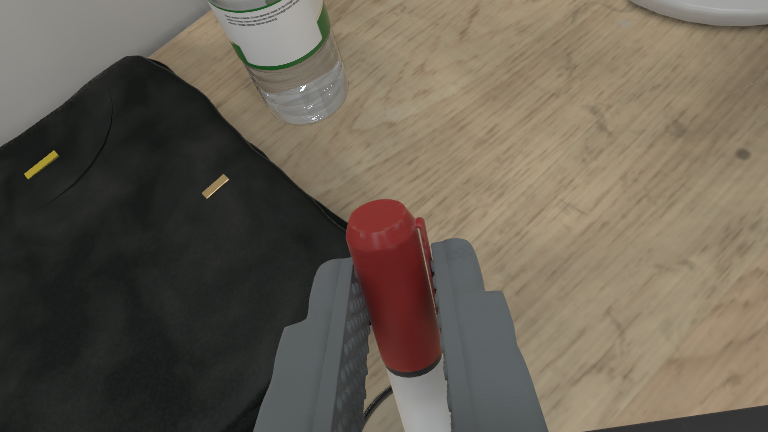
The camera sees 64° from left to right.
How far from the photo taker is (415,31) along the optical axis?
0.46 m

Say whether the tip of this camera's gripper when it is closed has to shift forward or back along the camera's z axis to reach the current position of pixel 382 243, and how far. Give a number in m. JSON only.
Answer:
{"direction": "back", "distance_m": 0.020}

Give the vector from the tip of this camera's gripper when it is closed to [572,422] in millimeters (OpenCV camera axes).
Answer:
(93, 89, 150)

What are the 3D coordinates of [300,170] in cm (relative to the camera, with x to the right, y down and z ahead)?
(-5.7, -3.1, 41.9)

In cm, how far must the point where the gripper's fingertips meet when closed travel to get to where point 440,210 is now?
22.5

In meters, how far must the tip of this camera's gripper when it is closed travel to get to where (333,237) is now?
0.18

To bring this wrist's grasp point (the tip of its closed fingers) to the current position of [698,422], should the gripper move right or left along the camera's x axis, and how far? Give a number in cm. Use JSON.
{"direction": "right", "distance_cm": 3.3}

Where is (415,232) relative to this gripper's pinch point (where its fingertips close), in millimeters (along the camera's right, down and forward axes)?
(4, -13, -15)

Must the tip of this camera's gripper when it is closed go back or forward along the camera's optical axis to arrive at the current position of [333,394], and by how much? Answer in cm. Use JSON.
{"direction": "back", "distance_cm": 5.4}

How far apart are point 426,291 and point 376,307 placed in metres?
0.01

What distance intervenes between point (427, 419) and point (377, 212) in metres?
0.07

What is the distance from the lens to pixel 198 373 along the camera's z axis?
316 millimetres

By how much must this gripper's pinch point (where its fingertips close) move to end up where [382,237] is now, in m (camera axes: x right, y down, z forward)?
(-0.004, -0.012, -0.020)

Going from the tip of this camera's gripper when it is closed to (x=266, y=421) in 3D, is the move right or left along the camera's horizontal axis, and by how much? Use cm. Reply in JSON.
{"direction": "left", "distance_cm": 2.5}

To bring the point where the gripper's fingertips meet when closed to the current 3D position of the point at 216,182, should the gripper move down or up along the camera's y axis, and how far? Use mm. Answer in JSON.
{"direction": "up", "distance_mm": 38}

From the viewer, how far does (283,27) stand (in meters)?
0.35

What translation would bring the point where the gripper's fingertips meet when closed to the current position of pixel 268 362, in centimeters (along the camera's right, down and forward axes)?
(-6.3, 5.8, 14.8)

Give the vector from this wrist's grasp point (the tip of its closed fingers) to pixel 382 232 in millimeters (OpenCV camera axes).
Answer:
(-4, -14, -20)

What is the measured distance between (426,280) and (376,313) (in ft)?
0.05

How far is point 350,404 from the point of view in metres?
0.12
